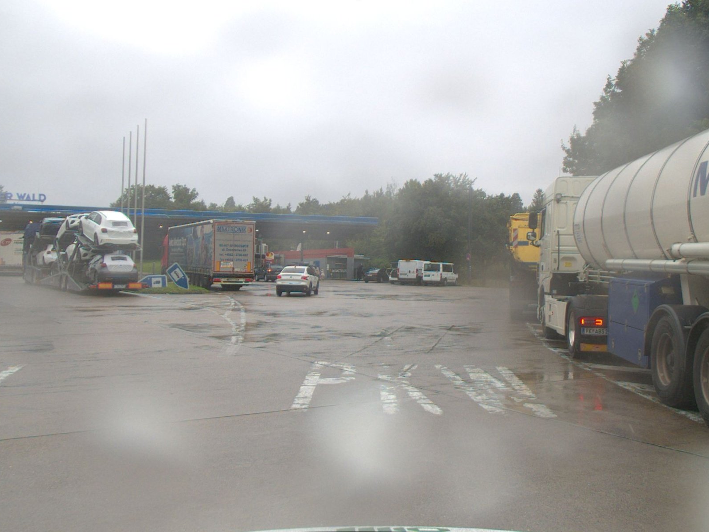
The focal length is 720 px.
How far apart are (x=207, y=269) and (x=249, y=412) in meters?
35.2

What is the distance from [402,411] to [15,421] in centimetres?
377

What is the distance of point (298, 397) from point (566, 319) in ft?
20.2

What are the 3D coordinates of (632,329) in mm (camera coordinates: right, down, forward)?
(3893, 844, 10016)

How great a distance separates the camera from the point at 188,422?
679 cm

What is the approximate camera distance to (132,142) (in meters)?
49.1

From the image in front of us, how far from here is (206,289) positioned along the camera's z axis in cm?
3840

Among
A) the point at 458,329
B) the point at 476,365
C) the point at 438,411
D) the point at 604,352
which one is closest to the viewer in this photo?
the point at 438,411

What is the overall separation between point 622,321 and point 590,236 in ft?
8.54

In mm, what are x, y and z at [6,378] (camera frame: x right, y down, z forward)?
(-4424, 1365, 9106)

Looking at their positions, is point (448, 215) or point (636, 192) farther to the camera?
point (448, 215)

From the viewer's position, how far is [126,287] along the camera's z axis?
31752mm

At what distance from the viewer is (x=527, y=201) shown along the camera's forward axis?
836 inches

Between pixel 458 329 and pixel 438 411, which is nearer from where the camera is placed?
pixel 438 411

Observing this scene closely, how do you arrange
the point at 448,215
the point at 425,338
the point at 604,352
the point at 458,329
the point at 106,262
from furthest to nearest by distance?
1. the point at 448,215
2. the point at 106,262
3. the point at 458,329
4. the point at 425,338
5. the point at 604,352

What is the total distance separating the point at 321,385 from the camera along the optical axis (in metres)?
8.96

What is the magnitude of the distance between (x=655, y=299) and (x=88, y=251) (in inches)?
1168

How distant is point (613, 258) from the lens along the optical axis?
1140cm

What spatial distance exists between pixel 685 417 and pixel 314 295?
2921cm

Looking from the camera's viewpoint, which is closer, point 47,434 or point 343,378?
point 47,434

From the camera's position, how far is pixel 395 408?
7.66 m

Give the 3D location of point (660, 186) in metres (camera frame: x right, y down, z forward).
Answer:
(3.95, -0.98, 9.22)

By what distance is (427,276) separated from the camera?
2463 inches
